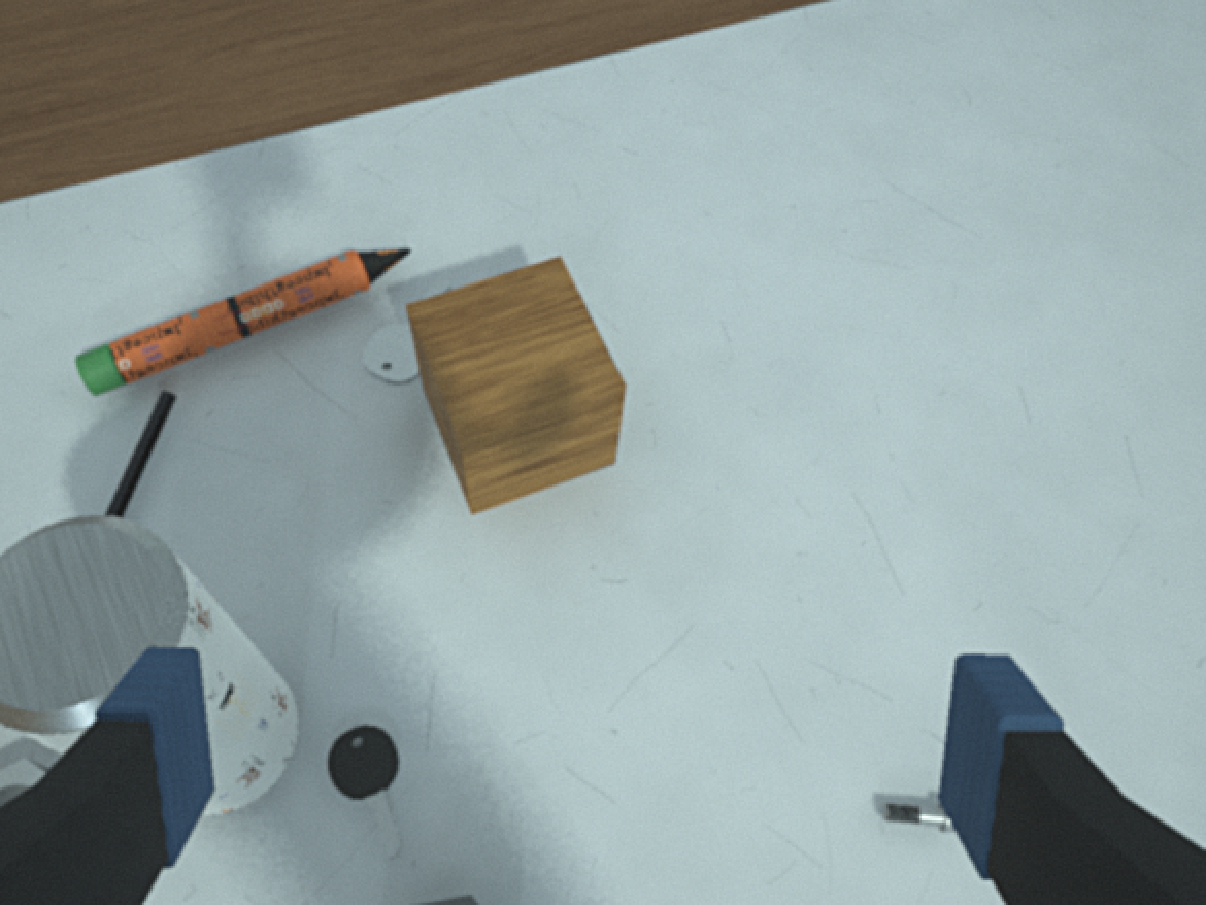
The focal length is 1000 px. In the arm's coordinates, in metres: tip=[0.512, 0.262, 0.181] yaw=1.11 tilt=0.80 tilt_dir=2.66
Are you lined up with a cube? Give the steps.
Cube: at (518, 382)
Where the gripper would land if lowered straight down: (555, 879)
Error right in the picture ≈ -0.016 m
Error up in the picture ≈ 0.153 m
Picture right, in the arm's axes = (cos(yaw), sin(yaw)) = (cos(1.11), sin(1.11)) = (0.445, 0.896)
Picture up, in the arm's axes = (-sin(yaw), cos(yaw)) = (-0.896, 0.445)
Move = error right * picture right + error up * picture up = -0.016 * (0.445, 0.896) + 0.153 * (-0.896, 0.445) = (-0.144, 0.054) m
Goal = tip + move = (0.512, 0.262) + (-0.144, 0.054) = (0.368, 0.316) m
Length of the move = sqrt((-0.144)^2 + 0.054^2) = 0.154 m
Lined up (within 0.02 m)? 0.154 >= 0.02, so no
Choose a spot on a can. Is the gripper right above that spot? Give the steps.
Can: at (91, 631)
Where the gripper would land if lowered straight down: (555, 879)
Error right in the picture ≈ -0.109 m
Error up in the picture ≈ 0.040 m
Picture right, in the arm's axes = (cos(yaw), sin(yaw)) = (cos(1.11), sin(1.11)) = (0.445, 0.896)
Picture up, in the arm's axes = (-sin(yaw), cos(yaw)) = (-0.896, 0.445)
Move = error right * picture right + error up * picture up = -0.109 * (0.445, 0.896) + 0.040 * (-0.896, 0.445) = (-0.084, -0.080) m
Goal = tip + move = (0.512, 0.262) + (-0.084, -0.080) = (0.428, 0.182) m
Length of the move = sqrt((-0.084)^2 + (-0.080)^2) = 0.116 m
Lined up (within 0.02 m)? 0.116 >= 0.02, so no
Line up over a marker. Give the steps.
Marker: at (231, 318)
Where the gripper would land if lowered straight down: (555, 879)
Error right in the picture ≈ -0.138 m
Error up in the picture ≈ 0.210 m
Picture right, in the arm's axes = (cos(yaw), sin(yaw)) = (cos(1.11), sin(1.11)) = (0.445, 0.896)
Picture up, in the arm's axes = (-sin(yaw), cos(yaw)) = (-0.896, 0.445)
Move = error right * picture right + error up * picture up = -0.138 * (0.445, 0.896) + 0.210 * (-0.896, 0.445) = (-0.250, -0.030) m
Goal = tip + move = (0.512, 0.262) + (-0.250, -0.030) = (0.262, 0.232) m
Length of the move = sqrt((-0.250)^2 + (-0.030)^2) = 0.252 m
Lined up already (within 0.02 m)? 0.252 >= 0.02, so no
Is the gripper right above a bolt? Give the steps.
Bolt: at (918, 815)
Where the gripper would land if lowered straight down: (555, 879)
Error right in the picture ≈ 0.119 m
Error up in the picture ≈ 0.021 m
Picture right, in the arm's axes = (cos(yaw), sin(yaw)) = (cos(1.11), sin(1.11)) = (0.445, 0.896)
Picture up, in the arm's axes = (-sin(yaw), cos(yaw)) = (-0.896, 0.445)
Move = error right * picture right + error up * picture up = 0.119 * (0.445, 0.896) + 0.021 * (-0.896, 0.445) = (0.034, 0.116) m
Goal = tip + move = (0.512, 0.262) + (0.034, 0.116) = (0.546, 0.378) m
Length of the move = sqrt(0.034^2 + 0.116^2) = 0.121 m
Lined up (within 0.02 m)? 0.121 >= 0.02, so no
